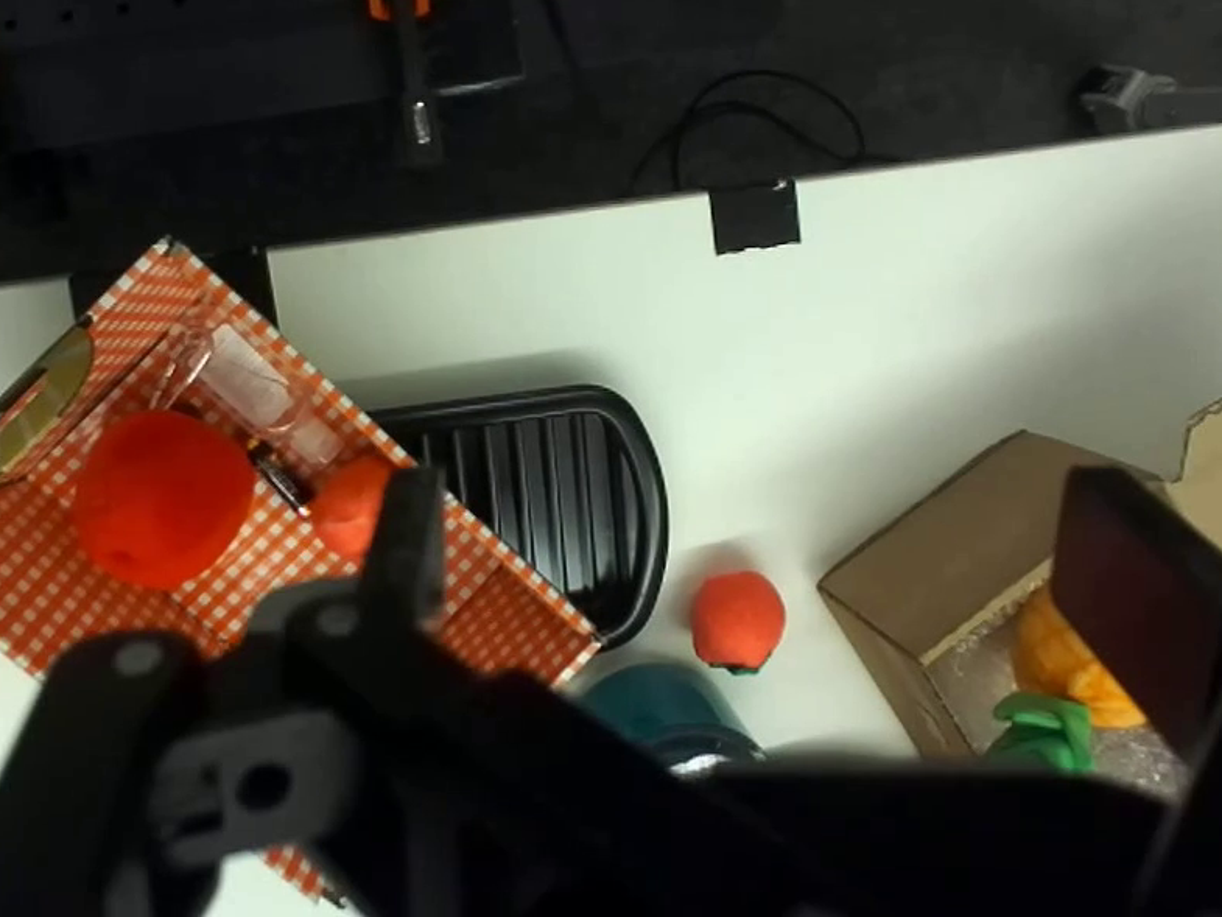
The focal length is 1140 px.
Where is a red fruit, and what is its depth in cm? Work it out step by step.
Pixel: (740, 607)
Edges: (737, 573), (737, 671)
Apparent size = 671 - 573 = 98 px
Real size: about 5.3 cm
Depth = focal length * real size / apparent size = 1140 * 5.3 / 98 = 61.7 cm
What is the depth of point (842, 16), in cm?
141.3
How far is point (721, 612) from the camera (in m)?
0.633
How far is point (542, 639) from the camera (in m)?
0.546
